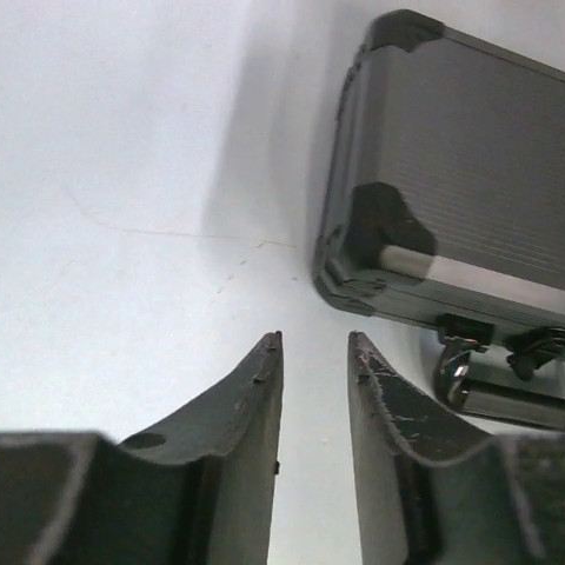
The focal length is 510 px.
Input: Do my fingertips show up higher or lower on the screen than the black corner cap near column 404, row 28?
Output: lower
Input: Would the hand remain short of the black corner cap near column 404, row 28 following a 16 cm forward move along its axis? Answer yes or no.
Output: yes
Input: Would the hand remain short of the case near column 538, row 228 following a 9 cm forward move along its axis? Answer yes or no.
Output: yes
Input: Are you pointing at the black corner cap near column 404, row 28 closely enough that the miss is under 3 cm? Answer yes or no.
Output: no
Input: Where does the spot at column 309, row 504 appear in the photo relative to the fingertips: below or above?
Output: below
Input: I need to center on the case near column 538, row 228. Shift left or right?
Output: right
